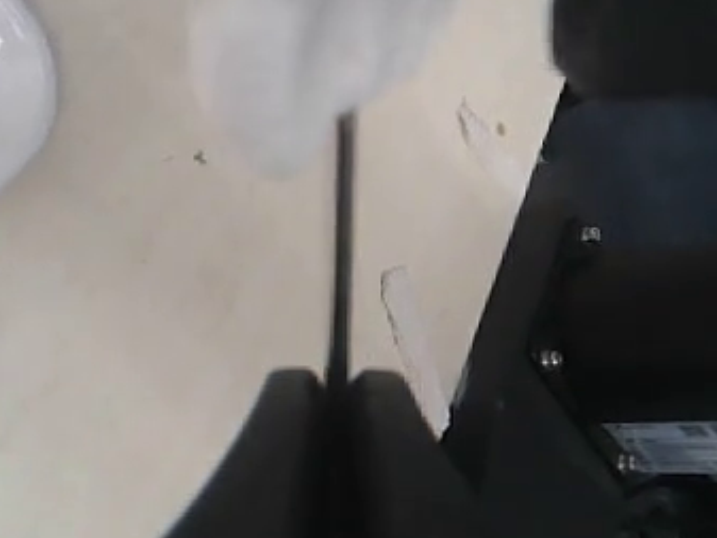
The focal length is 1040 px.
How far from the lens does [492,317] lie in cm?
45.7

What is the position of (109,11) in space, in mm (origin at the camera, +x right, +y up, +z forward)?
(-79, 81, 324)

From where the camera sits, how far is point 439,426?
0.423 meters

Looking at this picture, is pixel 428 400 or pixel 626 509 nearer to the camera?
pixel 428 400

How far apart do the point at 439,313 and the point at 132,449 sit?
16.6 cm

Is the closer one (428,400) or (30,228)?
(30,228)

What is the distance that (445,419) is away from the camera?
427 mm

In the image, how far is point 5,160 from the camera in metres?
0.278

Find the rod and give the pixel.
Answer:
(341,215)

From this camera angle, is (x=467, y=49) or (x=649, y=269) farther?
(x=467, y=49)

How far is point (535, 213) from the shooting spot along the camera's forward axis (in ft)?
1.629

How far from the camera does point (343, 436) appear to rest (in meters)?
0.102

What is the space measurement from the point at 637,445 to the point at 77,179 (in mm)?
282

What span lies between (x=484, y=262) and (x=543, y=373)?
58 millimetres

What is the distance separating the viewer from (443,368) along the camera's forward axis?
0.433 meters

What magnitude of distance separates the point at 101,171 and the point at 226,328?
2.65 inches

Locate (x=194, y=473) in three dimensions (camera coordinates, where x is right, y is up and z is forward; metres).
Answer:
(-0.050, -0.061, 0.324)

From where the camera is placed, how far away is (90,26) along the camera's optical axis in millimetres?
317
